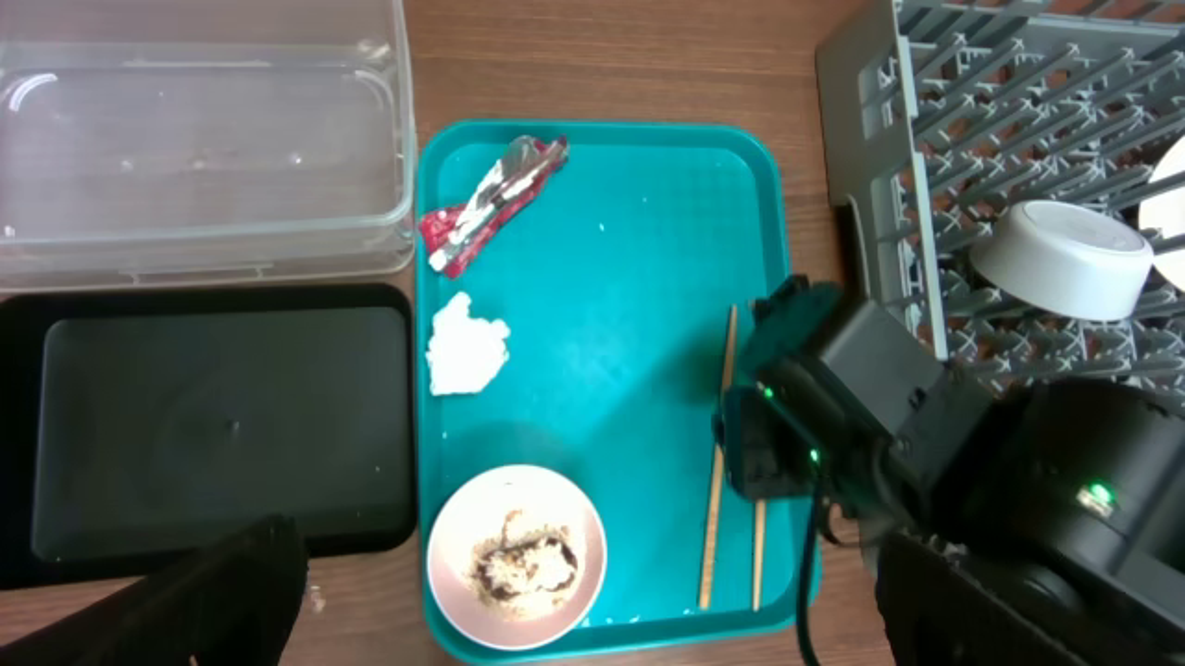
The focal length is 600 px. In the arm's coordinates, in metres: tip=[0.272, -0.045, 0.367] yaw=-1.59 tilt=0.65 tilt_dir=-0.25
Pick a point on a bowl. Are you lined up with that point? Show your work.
Bowl: pixel (515, 487)
Where the gripper would land, going straight down: (507, 465)
Offset right in the picture ≈ 0.006 m
Offset up in the picture ≈ -0.016 m
Picture right, in the arm's axes = (cos(yaw), sin(yaw)) = (cos(-1.59), sin(-1.59)) = (-0.019, -1.000)
Picture up, in the arm's axes = (-sin(yaw), cos(yaw)) = (1.000, -0.019)
Move = offset right × picture right + offset up × picture up = 0.006 × (-0.019, -1.000) + (-0.016) × (1.000, -0.019) = (-0.016, -0.006) m
Target = tip + move = (0.272, -0.045) + (-0.016, -0.006) = (0.256, -0.051) m
Length of the move = √((-0.016)² + (-0.006)²) = 0.017 m
Lined up (within 0.02 m)? 0.017 < 0.02, so yes
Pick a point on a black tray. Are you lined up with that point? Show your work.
Black tray: pixel (208, 406)
Where the gripper would land, going straight down: (507, 465)
Offset right in the picture ≈ -0.215 m
Offset up in the picture ≈ 0.038 m
Picture right, in the arm's axes = (cos(yaw), sin(yaw)) = (cos(-1.59), sin(-1.59)) = (-0.019, -1.000)
Picture up, in the arm's axes = (-sin(yaw), cos(yaw)) = (1.000, -0.019)
Move = offset right × picture right + offset up × picture up = -0.215 × (-0.019, -1.000) + 0.038 × (1.000, -0.019) = (0.042, 0.214) m
Target = tip + move = (0.272, -0.045) + (0.042, 0.214) = (0.314, 0.169) m
Length of the move = √(0.042² + 0.214²) = 0.218 m
Lined up (within 0.02 m)? 0.218 ≥ 0.02, so no
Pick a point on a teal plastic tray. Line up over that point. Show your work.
Teal plastic tray: pixel (643, 243)
Where the gripper would land, going straight down: (507, 465)
Offset right in the picture ≈ 0.107 m
Offset up in the picture ≈ 0.181 m
Picture right, in the arm's axes = (cos(yaw), sin(yaw)) = (cos(-1.59), sin(-1.59)) = (-0.019, -1.000)
Picture up, in the arm's axes = (-sin(yaw), cos(yaw)) = (1.000, -0.019)
Move = offset right × picture right + offset up × picture up = 0.107 × (-0.019, -1.000) + 0.181 × (1.000, -0.019) = (0.179, -0.110) m
Target = tip + move = (0.272, -0.045) + (0.179, -0.110) = (0.451, -0.155) m
Length of the move = √(0.179² + (-0.110)²) = 0.210 m
Already lined up (within 0.02 m)? 0.210 ≥ 0.02, so no
